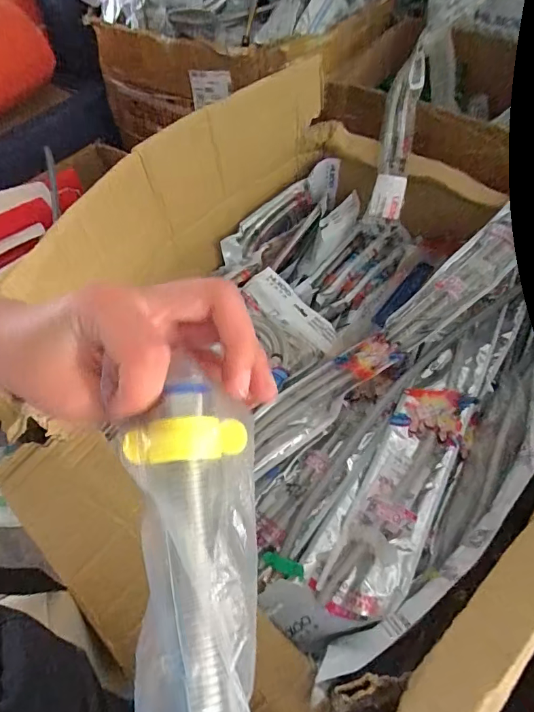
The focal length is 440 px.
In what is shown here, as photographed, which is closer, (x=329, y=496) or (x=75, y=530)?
(x=75, y=530)

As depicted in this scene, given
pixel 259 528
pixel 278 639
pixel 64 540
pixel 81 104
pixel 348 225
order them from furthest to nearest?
1. pixel 81 104
2. pixel 348 225
3. pixel 259 528
4. pixel 64 540
5. pixel 278 639

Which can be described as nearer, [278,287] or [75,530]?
[75,530]

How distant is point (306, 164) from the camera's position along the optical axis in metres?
0.774

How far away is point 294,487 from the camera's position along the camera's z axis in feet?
1.710

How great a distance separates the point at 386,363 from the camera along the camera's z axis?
0.592 metres

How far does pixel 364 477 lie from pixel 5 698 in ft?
1.315

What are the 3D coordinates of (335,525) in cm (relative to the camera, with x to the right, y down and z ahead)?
(7.9, 19.5, 50.6)

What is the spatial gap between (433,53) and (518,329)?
20.78 inches

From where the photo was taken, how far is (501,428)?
21.77 inches

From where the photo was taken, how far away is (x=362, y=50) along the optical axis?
896mm

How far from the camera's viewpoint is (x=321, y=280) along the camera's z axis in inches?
30.68

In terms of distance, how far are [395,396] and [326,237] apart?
1.167 feet

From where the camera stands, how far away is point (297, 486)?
52.2cm

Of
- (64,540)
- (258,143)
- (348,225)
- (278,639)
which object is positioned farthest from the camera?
(348,225)

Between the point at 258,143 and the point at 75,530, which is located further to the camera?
the point at 258,143

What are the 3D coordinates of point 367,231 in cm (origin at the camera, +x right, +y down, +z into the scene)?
(19.6, -24.2, 85.3)

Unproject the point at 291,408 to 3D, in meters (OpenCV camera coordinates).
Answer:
(0.032, 0.070, 0.582)

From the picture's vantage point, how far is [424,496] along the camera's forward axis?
1.652 ft

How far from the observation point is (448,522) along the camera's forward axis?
0.485 metres

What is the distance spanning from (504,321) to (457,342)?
8.9 cm

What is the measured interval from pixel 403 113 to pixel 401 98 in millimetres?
47

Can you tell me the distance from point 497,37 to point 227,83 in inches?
26.42
